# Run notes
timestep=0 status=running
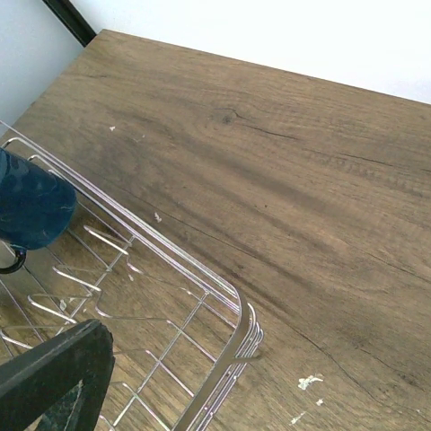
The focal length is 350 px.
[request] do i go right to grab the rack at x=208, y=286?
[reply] no
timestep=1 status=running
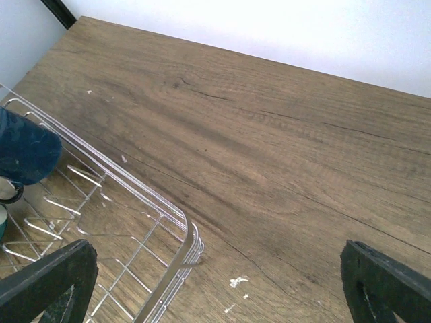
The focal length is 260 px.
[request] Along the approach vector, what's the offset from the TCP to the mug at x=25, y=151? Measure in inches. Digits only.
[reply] 9.6
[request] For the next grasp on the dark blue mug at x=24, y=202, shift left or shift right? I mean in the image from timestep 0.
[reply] left
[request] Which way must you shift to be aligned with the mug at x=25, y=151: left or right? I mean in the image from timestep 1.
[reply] left
